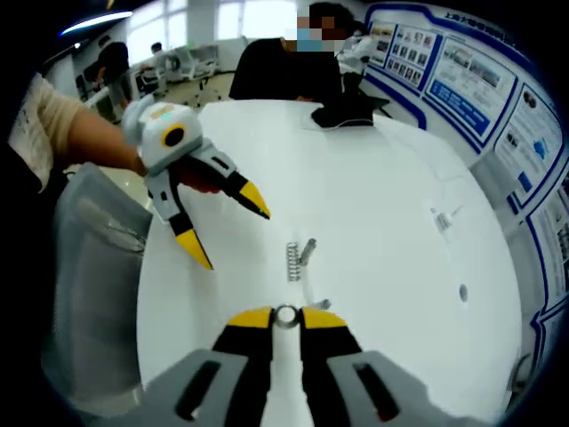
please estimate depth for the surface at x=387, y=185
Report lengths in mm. It's 371 millimetres away.
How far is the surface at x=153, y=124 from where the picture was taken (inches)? Roughly 4.8 inches from the viewpoint.
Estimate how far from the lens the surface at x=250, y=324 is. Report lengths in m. Estimated at 0.078 metres.
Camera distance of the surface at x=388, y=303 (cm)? Estimated at 23.1 centimetres.
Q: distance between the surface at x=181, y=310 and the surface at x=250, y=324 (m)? Just about 0.183 metres.
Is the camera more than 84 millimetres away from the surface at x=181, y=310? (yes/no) yes
